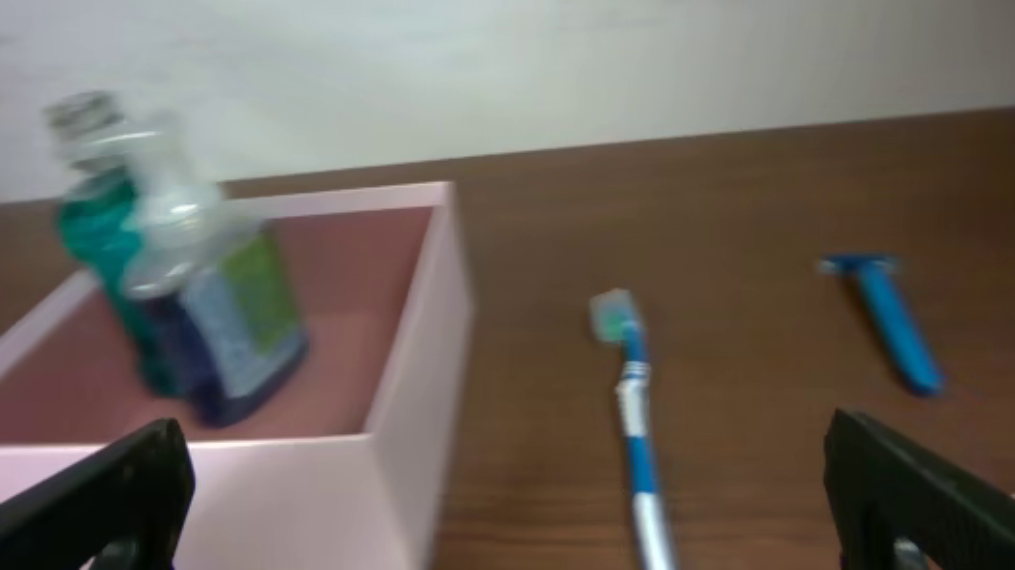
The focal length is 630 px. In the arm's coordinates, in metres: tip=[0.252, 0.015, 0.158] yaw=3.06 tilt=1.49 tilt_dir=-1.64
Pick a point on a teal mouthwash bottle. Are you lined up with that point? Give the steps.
Teal mouthwash bottle: pixel (97, 230)
Going straight down, the gripper lands: below the picture
Offset right in the picture ≈ -0.206 m
Offset up in the picture ≈ 0.203 m
Picture right, in the arm's axes = (cos(yaw), sin(yaw)) = (cos(3.06), sin(3.06)) = (-0.997, 0.082)
Picture up, in the arm's axes = (-sin(yaw), cos(yaw)) = (-0.082, -0.997)
Move = offset right · picture right + offset up · picture up = -0.206 · (-0.997, 0.082) + 0.203 · (-0.082, -0.997) = (0.189, -0.219) m
New position = tip + move = (0.252, 0.015) + (0.189, -0.219) = (0.441, -0.204) m
Length of the move = √(0.189² + (-0.219)²) = 0.289 m
Lined up (within 0.02 m)? 0.289 ≥ 0.02, so no
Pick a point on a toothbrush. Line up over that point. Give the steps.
Toothbrush: pixel (613, 312)
Going straight down, the gripper lands: below the picture
Offset right in the picture ≈ 0.050 m
Offset up in the picture ≈ 0.230 m
Picture right, in the arm's axes = (cos(yaw), sin(yaw)) = (cos(3.06), sin(3.06)) = (-0.997, 0.082)
Picture up, in the arm's axes = (-sin(yaw), cos(yaw)) = (-0.082, -0.997)
Move = offset right · picture right + offset up · picture up = 0.050 · (-0.997, 0.082) + 0.230 · (-0.082, -0.997) = (-0.069, -0.225) m
New position = tip + move = (0.252, 0.015) + (-0.069, -0.225) = (0.183, -0.210) m
Length of the move = √((-0.069)² + (-0.225)²) = 0.235 m
Lined up to begin with (within 0.02 m)? 0.235 ≥ 0.02, so no
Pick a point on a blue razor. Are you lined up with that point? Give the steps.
Blue razor: pixel (870, 265)
Going straight down, the gripper lands: below the picture
Offset right in the picture ≈ 0.206 m
Offset up in the picture ≈ 0.248 m
Picture right, in the arm's axes = (cos(yaw), sin(yaw)) = (cos(3.06), sin(3.06)) = (-0.997, 0.082)
Picture up, in the arm's axes = (-sin(yaw), cos(yaw)) = (-0.082, -0.997)
Move = offset right · picture right + offset up · picture up = 0.206 · (-0.997, 0.082) + 0.248 · (-0.082, -0.997) = (-0.226, -0.230) m
New position = tip + move = (0.252, 0.015) + (-0.226, -0.230) = (0.026, -0.215) m
Length of the move = √((-0.226)² + (-0.230)²) = 0.322 m
Lined up (within 0.02 m)? 0.322 ≥ 0.02, so no
